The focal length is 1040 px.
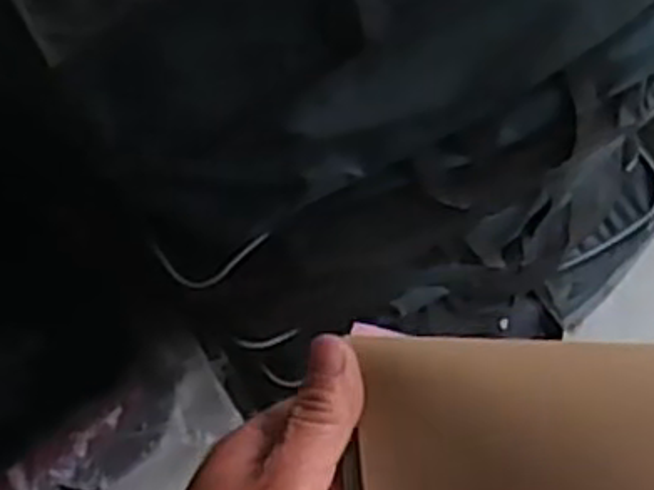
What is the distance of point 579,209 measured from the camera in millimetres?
1405

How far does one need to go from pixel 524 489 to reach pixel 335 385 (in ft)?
0.268

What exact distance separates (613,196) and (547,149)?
0.395 metres

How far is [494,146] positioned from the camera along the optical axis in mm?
1079

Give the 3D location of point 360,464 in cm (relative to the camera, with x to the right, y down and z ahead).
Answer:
(1.3, 8.4, 39.4)

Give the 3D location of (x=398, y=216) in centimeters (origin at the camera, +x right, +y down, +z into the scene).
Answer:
(8.1, -3.1, 116.1)

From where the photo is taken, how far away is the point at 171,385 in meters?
1.418

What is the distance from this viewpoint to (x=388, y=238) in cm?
120.2

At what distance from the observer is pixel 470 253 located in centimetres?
127.7

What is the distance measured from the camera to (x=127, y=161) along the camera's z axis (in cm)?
97.3

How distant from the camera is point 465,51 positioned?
3.125ft

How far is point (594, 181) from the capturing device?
1.402m

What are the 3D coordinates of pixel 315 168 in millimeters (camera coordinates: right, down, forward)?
(-9, -72, 999)

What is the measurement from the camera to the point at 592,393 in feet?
1.202
